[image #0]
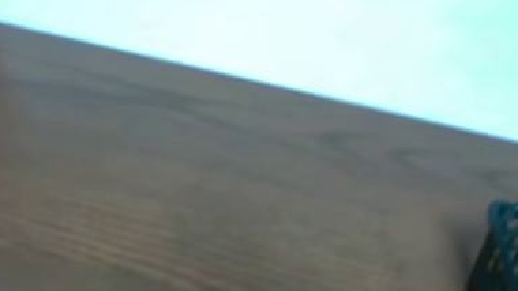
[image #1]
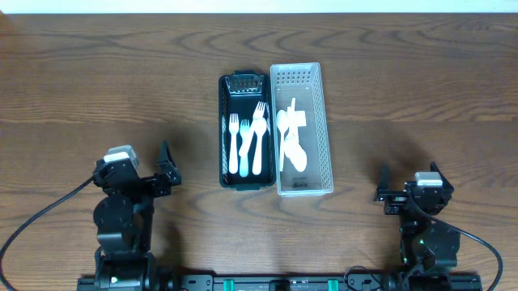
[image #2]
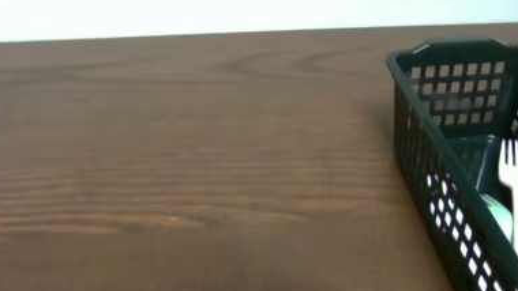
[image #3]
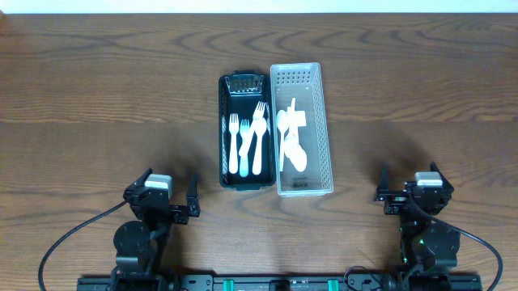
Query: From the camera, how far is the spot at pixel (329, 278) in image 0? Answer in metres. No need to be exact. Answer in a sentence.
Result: Measured from the camera, the spot at pixel (329, 278) in image 0 is 0.36 m away.
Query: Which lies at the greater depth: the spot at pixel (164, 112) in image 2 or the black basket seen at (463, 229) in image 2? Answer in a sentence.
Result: Ranking the spot at pixel (164, 112) in image 2 and the black basket seen at (463, 229) in image 2 by depth, the farther comes out as the spot at pixel (164, 112) in image 2.
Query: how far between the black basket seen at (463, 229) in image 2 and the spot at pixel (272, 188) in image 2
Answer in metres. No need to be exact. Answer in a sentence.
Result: The segment joining the black basket seen at (463, 229) in image 2 and the spot at pixel (272, 188) in image 2 has a length of 0.16 m.
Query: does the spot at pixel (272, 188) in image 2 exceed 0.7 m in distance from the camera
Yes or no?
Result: no
